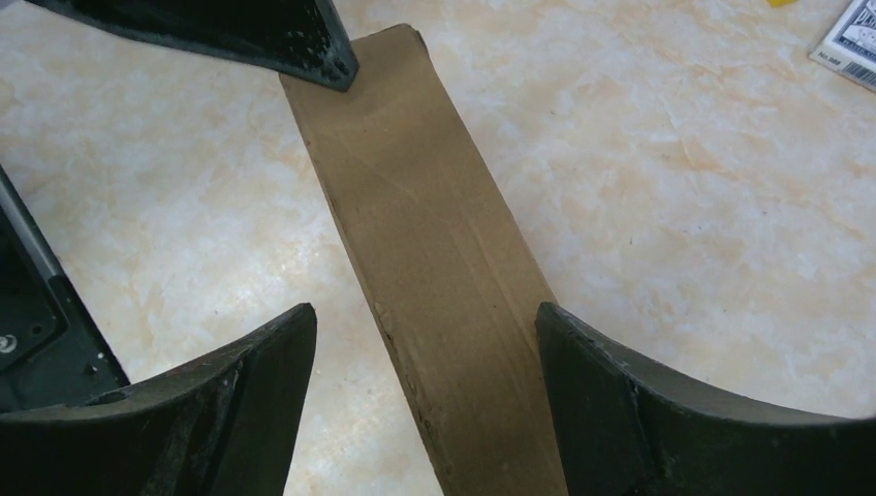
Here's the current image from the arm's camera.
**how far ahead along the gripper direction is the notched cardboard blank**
0.4 inches from the fingertips.

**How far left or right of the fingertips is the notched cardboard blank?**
0.3 inches right, more or less.

